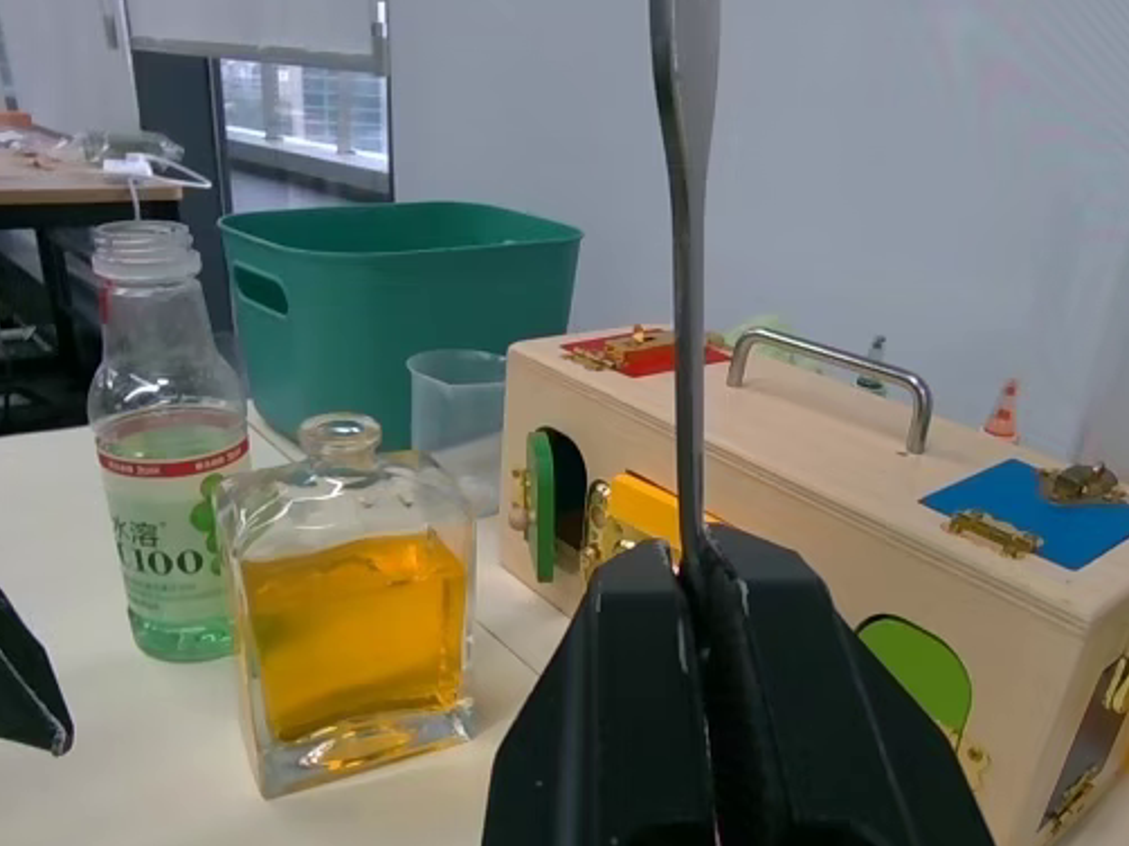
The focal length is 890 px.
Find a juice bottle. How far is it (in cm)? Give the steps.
Location: (169, 469)
Endpoints: (129, 231), (216, 658)
Size in the image = √((216 − 129)² + (658 − 231)²) = 436 px
Real size ≈ 19.2 cm
Depth = focal length × real size / size in the image = 890 × 19.2 / 436 = 39.2 cm
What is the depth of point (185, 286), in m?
0.367
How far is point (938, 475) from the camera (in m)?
0.347
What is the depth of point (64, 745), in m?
0.167
